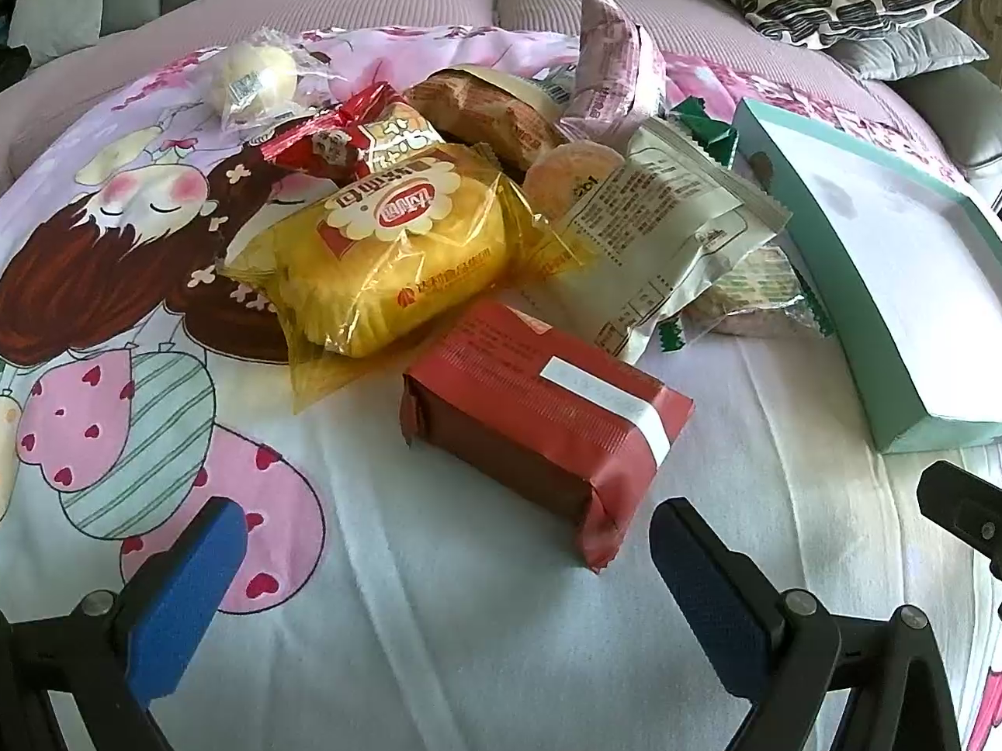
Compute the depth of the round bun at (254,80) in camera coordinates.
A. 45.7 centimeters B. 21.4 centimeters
B

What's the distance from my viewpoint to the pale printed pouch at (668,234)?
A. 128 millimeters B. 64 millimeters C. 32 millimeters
A

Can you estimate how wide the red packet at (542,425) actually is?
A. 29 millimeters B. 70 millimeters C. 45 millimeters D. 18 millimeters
C

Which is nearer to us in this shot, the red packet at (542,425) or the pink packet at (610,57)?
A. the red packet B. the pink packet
A

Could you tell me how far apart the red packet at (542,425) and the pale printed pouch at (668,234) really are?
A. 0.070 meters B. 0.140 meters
A

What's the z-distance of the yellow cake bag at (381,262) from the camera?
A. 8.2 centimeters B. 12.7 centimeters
B

